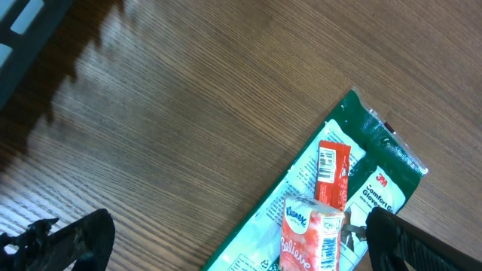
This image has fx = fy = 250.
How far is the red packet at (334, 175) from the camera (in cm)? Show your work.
Real span ≈ 2.9 cm
Opposite edges: (317, 174), (347, 177)
Span in pixels = √((347 - 317)² + (177 - 174)²) = 30 px
Depth = focal length · real span / span in pixels = 250 · 2.9 / 30 = 24.2 cm
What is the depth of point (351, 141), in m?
0.253
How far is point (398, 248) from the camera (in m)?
0.074
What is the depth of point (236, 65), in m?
0.236
